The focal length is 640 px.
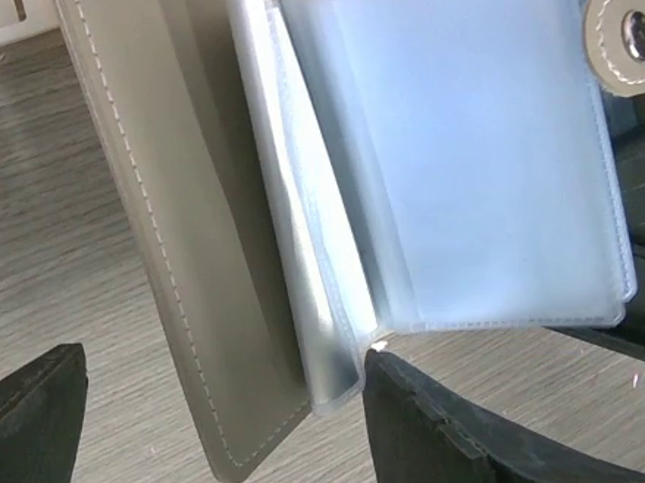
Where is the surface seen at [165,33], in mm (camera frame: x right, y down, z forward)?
(-29, -38, 116)

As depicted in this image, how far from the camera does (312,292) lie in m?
0.131

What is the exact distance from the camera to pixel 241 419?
4.89 inches

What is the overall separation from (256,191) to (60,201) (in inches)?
3.88

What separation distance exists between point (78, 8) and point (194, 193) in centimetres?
3.7

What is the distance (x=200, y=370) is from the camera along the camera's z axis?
0.116 meters

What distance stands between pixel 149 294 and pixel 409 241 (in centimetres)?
10.4

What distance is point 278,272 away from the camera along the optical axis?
0.136 m

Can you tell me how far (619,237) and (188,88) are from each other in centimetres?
9.9

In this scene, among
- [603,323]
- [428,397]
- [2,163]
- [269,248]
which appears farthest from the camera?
[2,163]

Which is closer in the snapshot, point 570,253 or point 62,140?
point 570,253

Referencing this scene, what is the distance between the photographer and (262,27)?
11.9 cm

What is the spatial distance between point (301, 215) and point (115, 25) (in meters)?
0.049

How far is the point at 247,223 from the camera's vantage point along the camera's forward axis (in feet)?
0.424

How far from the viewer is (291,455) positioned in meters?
0.267

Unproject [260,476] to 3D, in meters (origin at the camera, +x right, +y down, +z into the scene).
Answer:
(-0.026, 0.099, 0.260)

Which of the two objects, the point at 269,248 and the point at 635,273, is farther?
the point at 635,273

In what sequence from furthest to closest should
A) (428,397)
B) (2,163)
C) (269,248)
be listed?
(2,163)
(269,248)
(428,397)

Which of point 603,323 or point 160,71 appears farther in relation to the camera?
point 603,323

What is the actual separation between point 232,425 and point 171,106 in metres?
0.062

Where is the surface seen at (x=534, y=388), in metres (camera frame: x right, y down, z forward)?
(0.107, 0.076, 0.338)

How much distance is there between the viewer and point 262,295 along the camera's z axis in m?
0.131

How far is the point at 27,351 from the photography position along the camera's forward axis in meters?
0.202
